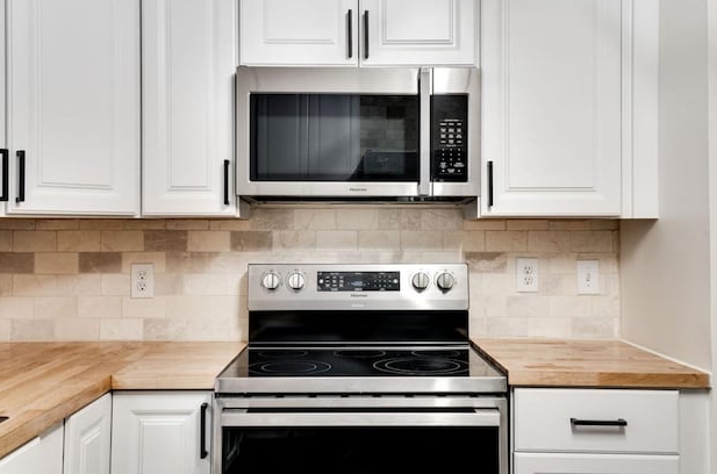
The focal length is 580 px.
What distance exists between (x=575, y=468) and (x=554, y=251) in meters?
0.83

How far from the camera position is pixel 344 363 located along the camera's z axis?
177 cm

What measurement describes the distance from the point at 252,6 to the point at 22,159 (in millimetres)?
818

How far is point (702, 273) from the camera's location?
5.18 ft

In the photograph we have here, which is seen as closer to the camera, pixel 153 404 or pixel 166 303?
pixel 153 404

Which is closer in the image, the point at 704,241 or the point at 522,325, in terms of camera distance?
the point at 704,241

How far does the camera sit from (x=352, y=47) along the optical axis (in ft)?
6.01

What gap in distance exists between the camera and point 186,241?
6.94 ft

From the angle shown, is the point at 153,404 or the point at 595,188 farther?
the point at 595,188

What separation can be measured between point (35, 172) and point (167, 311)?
2.37 ft

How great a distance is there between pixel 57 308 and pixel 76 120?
78cm

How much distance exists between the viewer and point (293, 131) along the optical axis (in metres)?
1.80

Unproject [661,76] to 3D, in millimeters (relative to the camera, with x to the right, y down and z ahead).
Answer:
(953, -506, 1813)

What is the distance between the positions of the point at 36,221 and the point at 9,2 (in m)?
0.83

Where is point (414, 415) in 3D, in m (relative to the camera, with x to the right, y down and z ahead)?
(0.15, 0.47, 1.53)

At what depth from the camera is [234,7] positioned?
1821 millimetres

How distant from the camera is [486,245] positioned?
213cm

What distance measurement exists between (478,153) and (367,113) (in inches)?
14.4

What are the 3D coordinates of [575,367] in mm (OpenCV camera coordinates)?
(603, 363, 1603)

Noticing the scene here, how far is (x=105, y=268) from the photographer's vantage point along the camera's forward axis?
82.9 inches

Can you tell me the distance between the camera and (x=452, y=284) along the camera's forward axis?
203 centimetres
